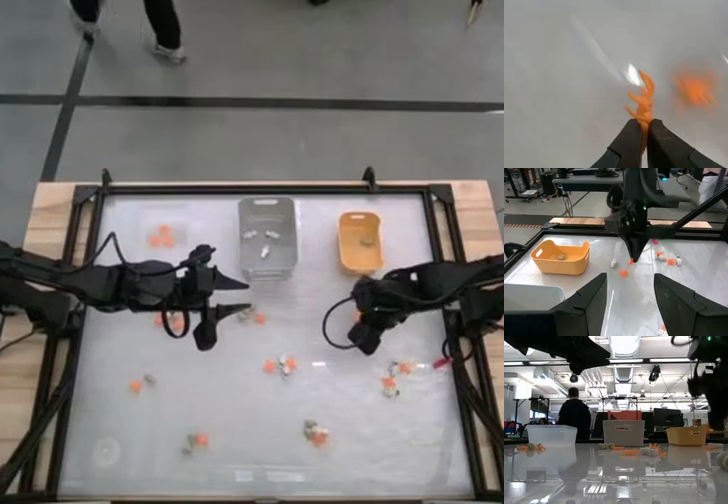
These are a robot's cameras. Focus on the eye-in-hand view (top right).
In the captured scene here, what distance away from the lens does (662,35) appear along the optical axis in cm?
14.8

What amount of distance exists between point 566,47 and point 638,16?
0.183 ft

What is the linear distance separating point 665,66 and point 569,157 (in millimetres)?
98

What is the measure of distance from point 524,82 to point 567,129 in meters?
0.049

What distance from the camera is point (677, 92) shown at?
14.7 cm

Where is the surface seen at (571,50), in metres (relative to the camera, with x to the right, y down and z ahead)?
(-0.032, -0.023, 0.167)

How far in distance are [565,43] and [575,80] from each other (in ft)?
0.089

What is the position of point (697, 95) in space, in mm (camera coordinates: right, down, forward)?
(52, 7, 143)

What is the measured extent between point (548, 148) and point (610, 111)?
5.9 centimetres

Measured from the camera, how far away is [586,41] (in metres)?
0.163

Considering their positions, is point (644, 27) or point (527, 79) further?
point (527, 79)

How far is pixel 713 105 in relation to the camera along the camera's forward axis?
0.141 meters

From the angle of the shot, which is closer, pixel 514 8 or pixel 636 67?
pixel 636 67

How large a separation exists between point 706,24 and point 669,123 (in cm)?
6.6

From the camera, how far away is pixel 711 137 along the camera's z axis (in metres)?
0.142

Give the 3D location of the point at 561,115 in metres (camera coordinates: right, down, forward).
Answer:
(-0.040, 0.023, 0.172)

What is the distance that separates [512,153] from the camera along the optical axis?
7.36 inches

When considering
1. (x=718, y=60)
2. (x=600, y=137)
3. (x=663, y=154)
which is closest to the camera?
(x=663, y=154)

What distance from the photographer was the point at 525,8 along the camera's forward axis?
0.576 feet

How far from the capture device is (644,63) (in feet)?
0.499

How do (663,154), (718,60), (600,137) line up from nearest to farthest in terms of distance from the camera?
(663,154) → (718,60) → (600,137)

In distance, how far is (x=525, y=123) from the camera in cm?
18.2

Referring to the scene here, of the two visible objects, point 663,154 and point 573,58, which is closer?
point 663,154
